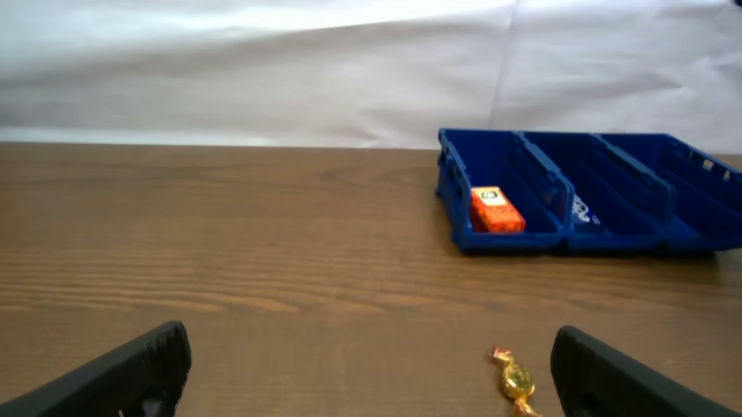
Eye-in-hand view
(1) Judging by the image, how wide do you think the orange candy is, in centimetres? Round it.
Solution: Approx. 4 cm
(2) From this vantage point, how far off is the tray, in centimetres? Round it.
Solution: Approx. 37 cm
